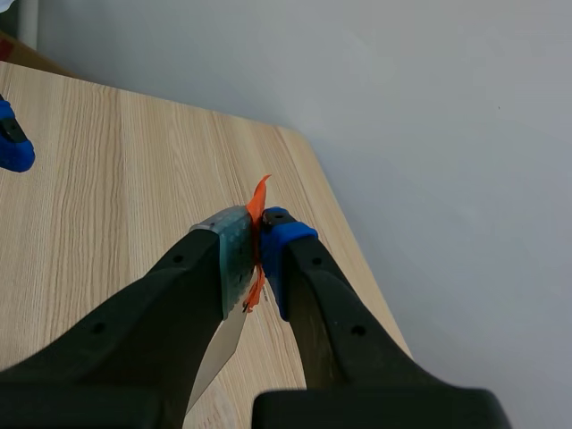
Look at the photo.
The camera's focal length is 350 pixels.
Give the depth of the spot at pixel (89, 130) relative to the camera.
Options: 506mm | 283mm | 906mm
506mm
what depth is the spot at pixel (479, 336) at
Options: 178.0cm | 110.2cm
110.2cm
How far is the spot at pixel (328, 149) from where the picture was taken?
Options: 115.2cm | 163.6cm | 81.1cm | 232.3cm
81.1cm
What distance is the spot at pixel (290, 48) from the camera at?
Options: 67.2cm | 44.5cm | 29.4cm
67.2cm
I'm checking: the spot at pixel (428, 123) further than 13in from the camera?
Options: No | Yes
Yes
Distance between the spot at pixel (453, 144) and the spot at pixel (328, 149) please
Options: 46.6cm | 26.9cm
26.9cm
